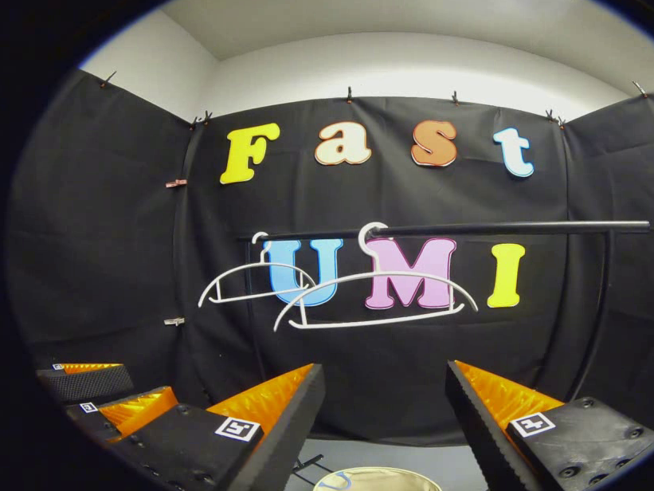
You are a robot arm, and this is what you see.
[request] Which object lies further away from the lens, the black rail located at (499, 229) or the spot at pixel (350, 173)?
[reply] the spot at pixel (350, 173)
[request] Camera-to-spot at pixel (338, 92) range?
[reply] 112 centimeters
[request] How far apart are the black rail located at (499, 229) and the spot at pixel (338, 92) in real space, point to point?
[reply] 123 centimeters
[request] Roughly how far is the spot at pixel (368, 429) from the spot at pixel (250, 106) in the actual scene?
[reply] 200 centimeters
[request] Find the distance between the spot at pixel (417, 426) and the camera.
[reply] 93 centimeters
[request] How far is the spot at pixel (339, 68) from me, looking through this camera?
[reply] 112 centimeters
[request] Report the depth value at the spot at pixel (250, 106).
[reply] 117 centimeters
[request] Can you measure the spot at pixel (417, 426) to the spot at pixel (339, 68)?
[reply] 223 centimeters
